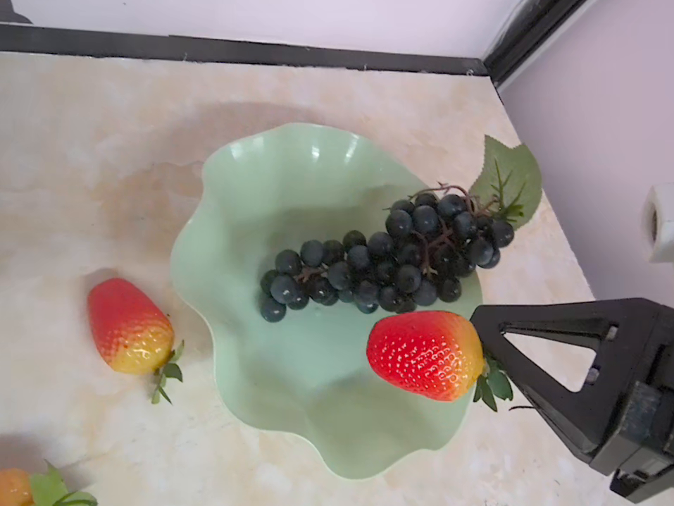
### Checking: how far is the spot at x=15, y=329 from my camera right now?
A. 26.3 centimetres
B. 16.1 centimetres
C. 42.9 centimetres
A

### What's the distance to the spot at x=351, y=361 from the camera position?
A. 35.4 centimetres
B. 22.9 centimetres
A

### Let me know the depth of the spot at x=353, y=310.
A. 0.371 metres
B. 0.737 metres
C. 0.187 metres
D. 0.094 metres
A

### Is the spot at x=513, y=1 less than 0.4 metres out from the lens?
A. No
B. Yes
A

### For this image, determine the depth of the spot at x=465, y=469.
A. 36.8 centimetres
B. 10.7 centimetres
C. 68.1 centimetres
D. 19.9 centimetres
A

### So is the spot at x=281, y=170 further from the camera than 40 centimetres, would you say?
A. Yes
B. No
B

